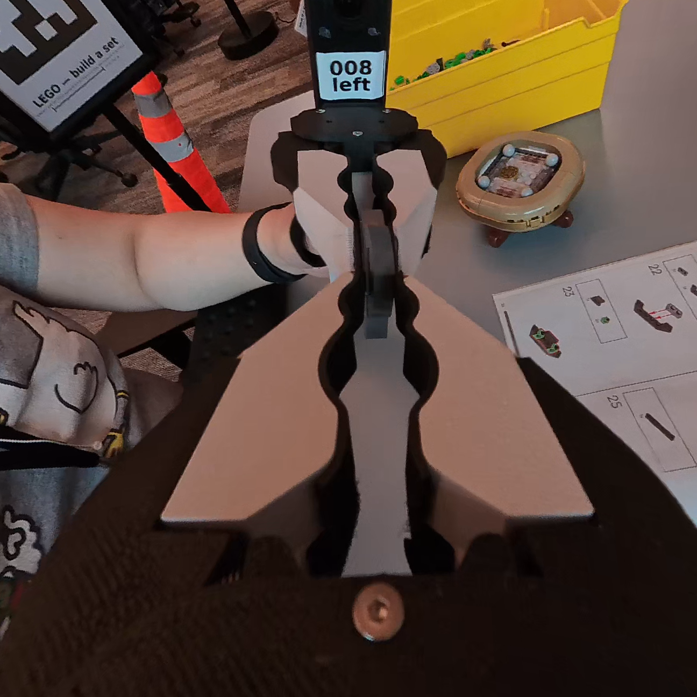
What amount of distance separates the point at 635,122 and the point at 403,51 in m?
0.30

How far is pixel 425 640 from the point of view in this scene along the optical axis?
5.0 cm

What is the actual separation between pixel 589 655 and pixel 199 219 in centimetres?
42.5

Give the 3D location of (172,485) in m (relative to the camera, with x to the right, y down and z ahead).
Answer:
(-0.027, 0.021, 0.074)

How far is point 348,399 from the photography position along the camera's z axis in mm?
363

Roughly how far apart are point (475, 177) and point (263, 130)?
397mm

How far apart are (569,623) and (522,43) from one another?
422 millimetres

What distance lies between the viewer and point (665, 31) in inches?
15.98

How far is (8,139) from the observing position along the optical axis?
1.98 meters

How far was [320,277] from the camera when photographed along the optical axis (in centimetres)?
43.5

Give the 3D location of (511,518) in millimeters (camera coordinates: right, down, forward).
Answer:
(24, 24, 64)

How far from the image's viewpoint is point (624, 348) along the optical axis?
0.952 ft

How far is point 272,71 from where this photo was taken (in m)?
2.27

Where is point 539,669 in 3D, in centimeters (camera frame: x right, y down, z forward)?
(2.1, 3.3, 4.7)

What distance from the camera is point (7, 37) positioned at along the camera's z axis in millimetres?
603

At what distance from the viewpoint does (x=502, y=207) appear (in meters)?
0.32
